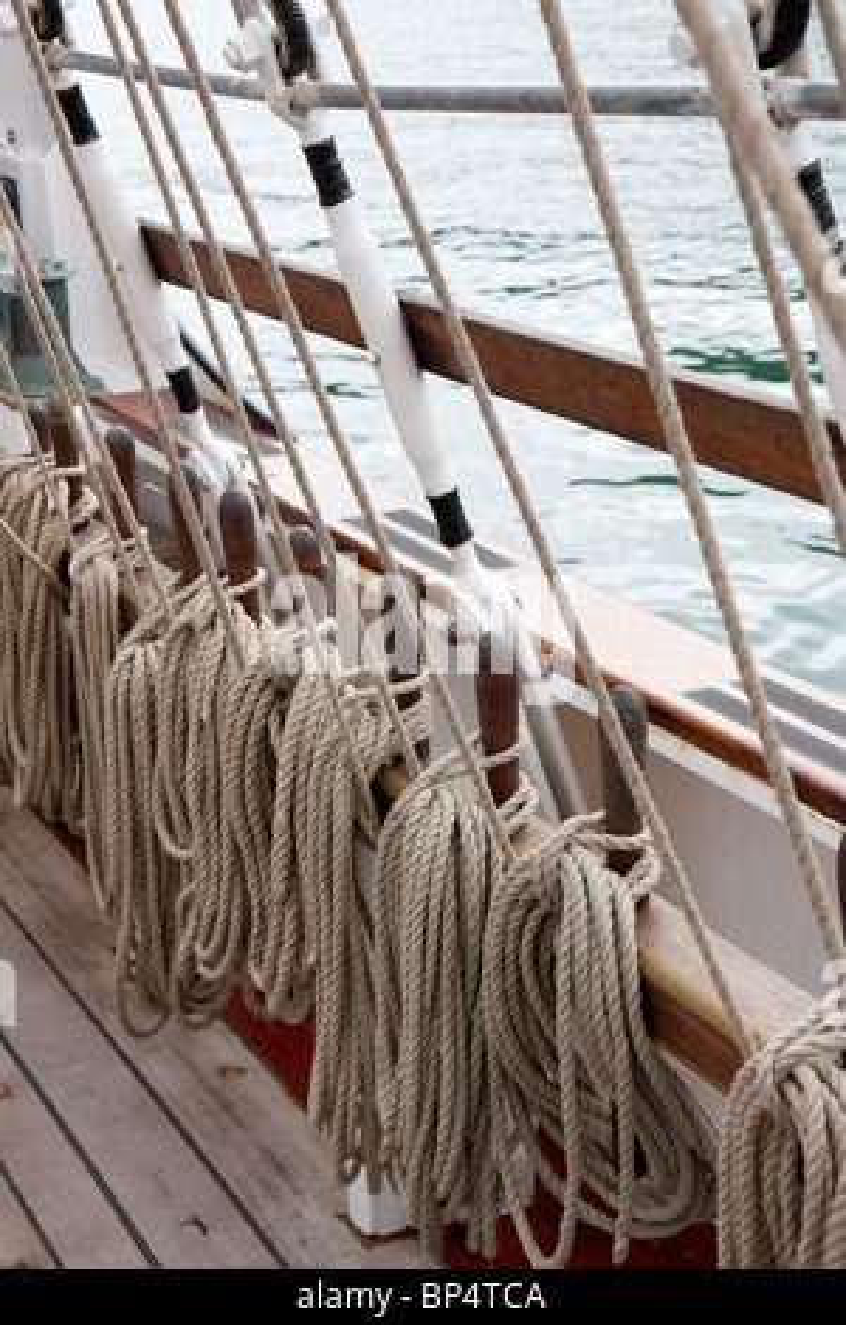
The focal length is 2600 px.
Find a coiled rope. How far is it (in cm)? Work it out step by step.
Location: (339, 895)
Edge pixels: (305, 652), (345, 1176)
Size in pixels = √((345 − 305)² + (1176 − 652)²) = 526 px
Physical size ≈ 66.4 cm
Depth = focal length × physical size ÷ size in pixels = 2600 × 66.4 ÷ 526 = 328.2 cm
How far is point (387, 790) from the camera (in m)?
3.22
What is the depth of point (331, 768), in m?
3.25
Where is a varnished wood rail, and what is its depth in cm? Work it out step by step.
Location: (672, 968)
Edge pixels: (91, 522), (762, 1041)
Size in pixels = √((762 − 91)² + (1041 − 522)²) = 848 px
Physical size ≈ 90.0 cm
Depth = focal length × physical size ÷ size in pixels = 2600 × 90.0 ÷ 848 = 275.9 cm
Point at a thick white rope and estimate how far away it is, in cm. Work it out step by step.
Location: (438, 1002)
Edge pixels: (438, 1250), (444, 759)
Size in pixels = √((444 − 438)² + (1250 − 759)²) = 491 px
Physical size ≈ 57.6 cm
Depth = focal length × physical size ÷ size in pixels = 2600 × 57.6 ÷ 491 = 305.0 cm
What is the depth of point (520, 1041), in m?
2.96
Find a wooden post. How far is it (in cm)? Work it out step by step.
Location: (616, 776)
Edge pixels: (618, 872), (627, 689)
Size in pixels = √((627 − 618)² + (872 − 689)²) = 183 px
Physical size ≈ 20.4 cm
Depth = focal length × physical size ÷ size in pixels = 2600 × 20.4 ÷ 183 = 289.8 cm
